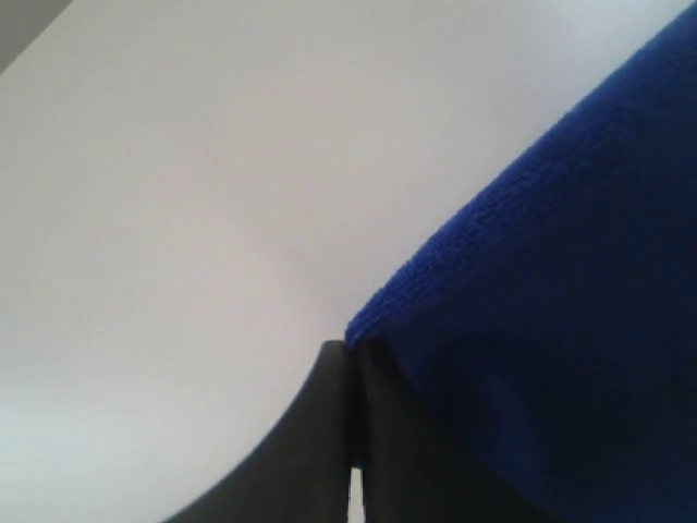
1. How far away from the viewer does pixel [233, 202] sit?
9.5 in
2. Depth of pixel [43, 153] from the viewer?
12.1 in
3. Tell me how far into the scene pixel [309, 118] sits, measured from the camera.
9.5 in
